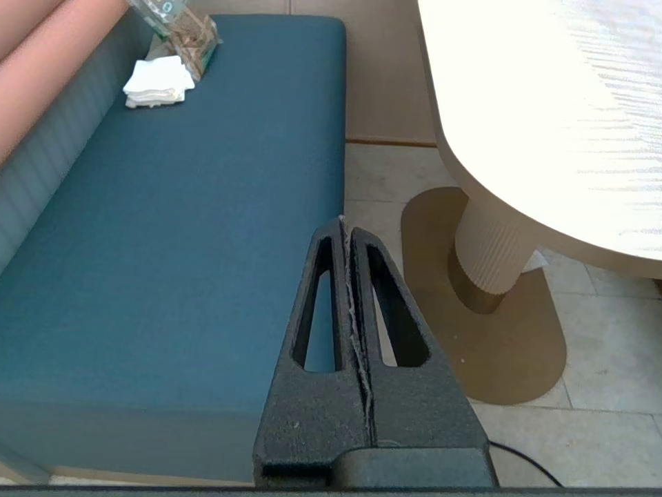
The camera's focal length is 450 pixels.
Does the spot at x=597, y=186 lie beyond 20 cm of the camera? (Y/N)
Y
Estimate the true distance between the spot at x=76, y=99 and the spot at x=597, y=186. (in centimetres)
87.4 cm
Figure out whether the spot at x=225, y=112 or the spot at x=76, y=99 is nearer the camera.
the spot at x=76, y=99
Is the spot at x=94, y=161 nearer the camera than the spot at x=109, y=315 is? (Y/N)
N
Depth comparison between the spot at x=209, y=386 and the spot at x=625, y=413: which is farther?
the spot at x=625, y=413
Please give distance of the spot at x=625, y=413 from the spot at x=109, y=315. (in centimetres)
110.0 cm
